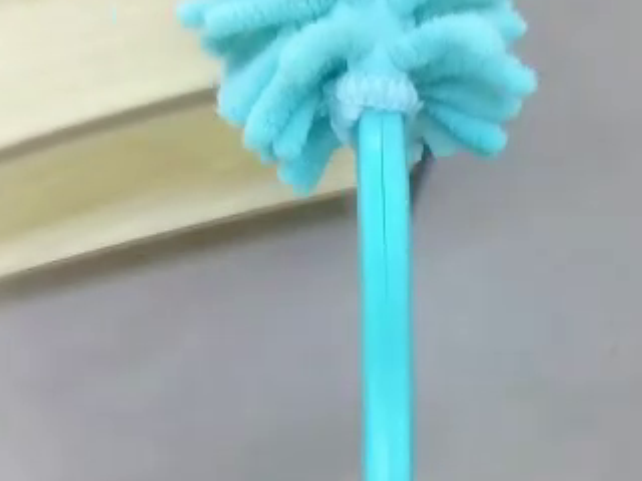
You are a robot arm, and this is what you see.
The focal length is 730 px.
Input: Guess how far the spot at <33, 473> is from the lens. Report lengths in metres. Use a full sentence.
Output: In this image, the depth of the spot at <33, 473> is roughly 0.543 metres.
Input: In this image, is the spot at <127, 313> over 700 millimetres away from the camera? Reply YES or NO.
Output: NO
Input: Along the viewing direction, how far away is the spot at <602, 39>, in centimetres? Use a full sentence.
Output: In camera coordinates, the spot at <602, 39> has a depth of 58.1 centimetres.
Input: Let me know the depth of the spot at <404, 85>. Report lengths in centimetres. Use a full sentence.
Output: From where the picture was taken, the spot at <404, 85> is about 14.2 centimetres away.
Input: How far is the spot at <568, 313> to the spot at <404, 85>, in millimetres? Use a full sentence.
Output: distance from the spot at <568, 313> to the spot at <404, 85> is roughly 453 millimetres
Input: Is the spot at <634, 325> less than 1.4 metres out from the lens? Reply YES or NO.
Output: YES
